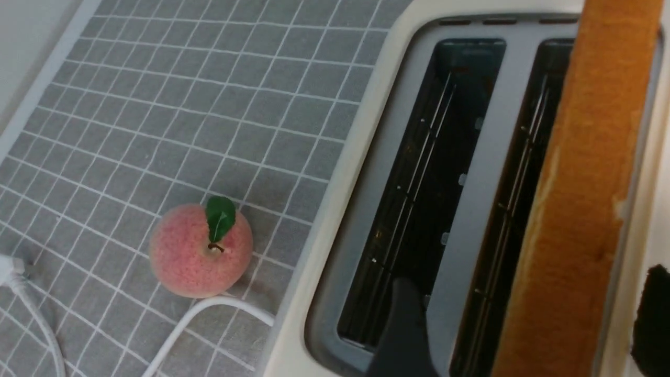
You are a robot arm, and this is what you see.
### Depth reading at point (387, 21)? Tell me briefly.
Point (387, 21) sits about 17.8 inches away.

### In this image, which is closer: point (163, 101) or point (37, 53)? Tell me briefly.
Closer: point (163, 101)

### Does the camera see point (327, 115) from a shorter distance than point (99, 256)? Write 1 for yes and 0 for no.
1

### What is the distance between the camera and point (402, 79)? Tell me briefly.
It's about 7.6 inches away.

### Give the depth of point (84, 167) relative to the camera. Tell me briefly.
About 23.2 inches from the camera.

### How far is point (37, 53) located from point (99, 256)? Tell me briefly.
They're about 16.6 inches apart.

